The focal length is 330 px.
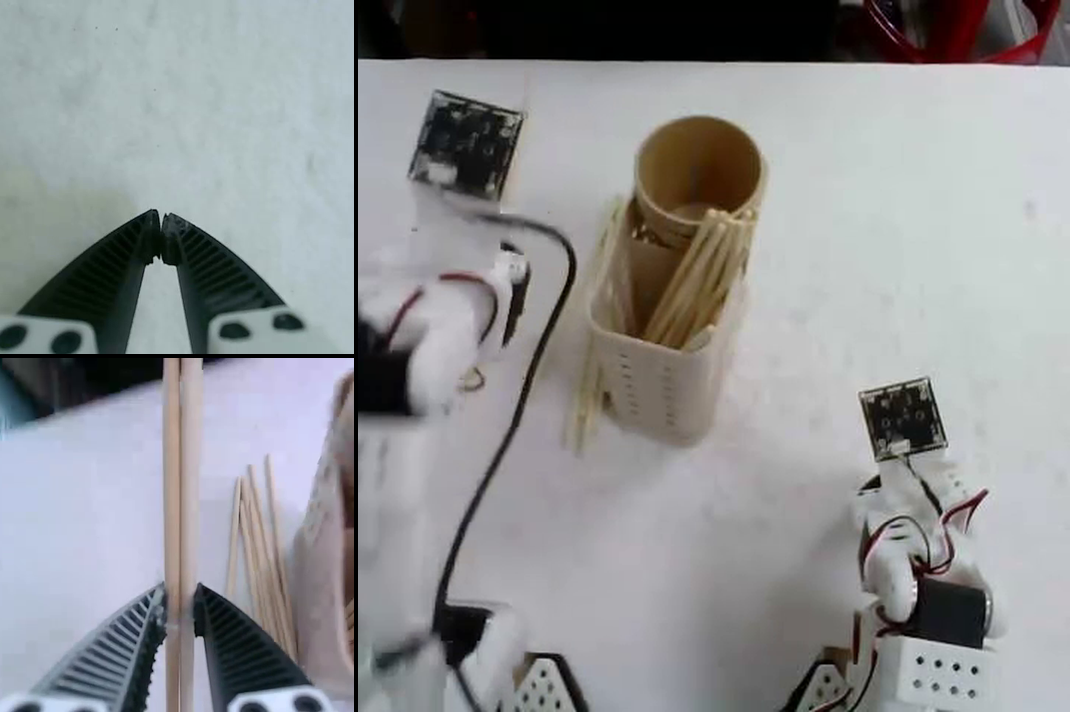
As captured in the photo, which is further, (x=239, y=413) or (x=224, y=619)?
(x=239, y=413)

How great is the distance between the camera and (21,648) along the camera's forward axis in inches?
12.17

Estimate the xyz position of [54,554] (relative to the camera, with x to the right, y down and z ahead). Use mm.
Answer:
(-119, 19, 332)

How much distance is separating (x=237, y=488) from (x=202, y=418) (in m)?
0.091

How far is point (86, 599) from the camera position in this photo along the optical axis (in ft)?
1.015

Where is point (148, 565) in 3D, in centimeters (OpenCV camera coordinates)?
(-2.6, 2.8, 30.3)

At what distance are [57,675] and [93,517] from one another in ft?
0.846

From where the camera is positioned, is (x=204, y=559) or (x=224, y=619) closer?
(x=224, y=619)

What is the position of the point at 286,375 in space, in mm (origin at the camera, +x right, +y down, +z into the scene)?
(109, -157, 327)

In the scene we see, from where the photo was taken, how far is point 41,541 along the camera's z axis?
13.37 inches

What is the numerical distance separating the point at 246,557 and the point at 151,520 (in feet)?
0.312

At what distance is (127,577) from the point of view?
1.000 ft

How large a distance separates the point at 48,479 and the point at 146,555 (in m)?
0.142

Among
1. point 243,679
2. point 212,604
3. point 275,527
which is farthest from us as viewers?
point 275,527

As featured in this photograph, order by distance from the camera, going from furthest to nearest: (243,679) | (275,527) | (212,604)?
(275,527) > (212,604) > (243,679)

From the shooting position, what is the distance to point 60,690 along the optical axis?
0.082 m

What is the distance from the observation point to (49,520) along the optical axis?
34.5cm

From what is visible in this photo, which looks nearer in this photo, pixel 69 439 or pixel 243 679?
pixel 243 679

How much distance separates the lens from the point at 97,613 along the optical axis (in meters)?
0.302

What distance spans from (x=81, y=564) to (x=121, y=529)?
1.98 inches

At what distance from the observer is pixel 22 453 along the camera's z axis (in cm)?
37.7

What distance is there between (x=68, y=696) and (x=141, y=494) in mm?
260

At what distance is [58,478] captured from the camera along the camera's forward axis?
35.7 cm
